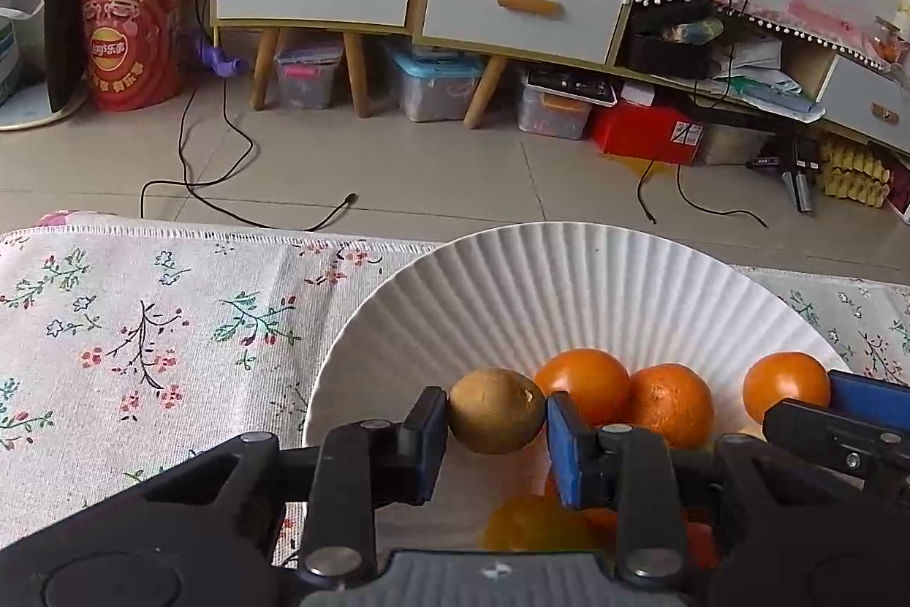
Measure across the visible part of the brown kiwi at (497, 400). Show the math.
Actual size ~ 2.4 cm
Endpoints: (497, 367), (497, 455)
Size in the image = 455 - 367 = 88 px
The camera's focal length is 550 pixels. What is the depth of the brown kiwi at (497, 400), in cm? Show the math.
Distance from the camera = focal length * actual size / size in the image = 550 * 2.4 / 88 = 15.0 cm
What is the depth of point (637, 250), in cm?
22.9
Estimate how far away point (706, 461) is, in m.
0.09
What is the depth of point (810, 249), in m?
1.05
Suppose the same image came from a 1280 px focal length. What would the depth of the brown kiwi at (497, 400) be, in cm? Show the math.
Distance from the camera = focal length * actual size / size in the image = 1280 * 2.4 / 88 = 34.9 cm
